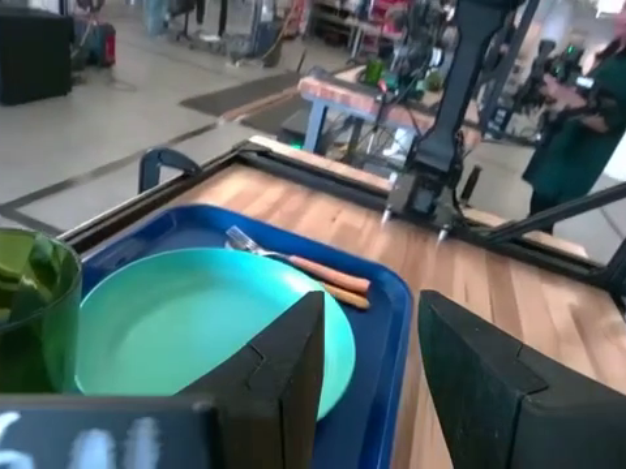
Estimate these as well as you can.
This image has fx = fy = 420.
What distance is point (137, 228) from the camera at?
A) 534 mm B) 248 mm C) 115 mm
A)
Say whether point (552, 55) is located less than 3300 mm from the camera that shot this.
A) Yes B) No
A)
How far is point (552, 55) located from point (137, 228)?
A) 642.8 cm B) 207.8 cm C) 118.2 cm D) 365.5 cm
B)
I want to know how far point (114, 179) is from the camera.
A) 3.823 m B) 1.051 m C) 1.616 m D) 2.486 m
D)
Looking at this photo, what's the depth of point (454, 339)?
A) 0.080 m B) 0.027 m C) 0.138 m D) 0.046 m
A)
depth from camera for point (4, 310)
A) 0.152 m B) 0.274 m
B)
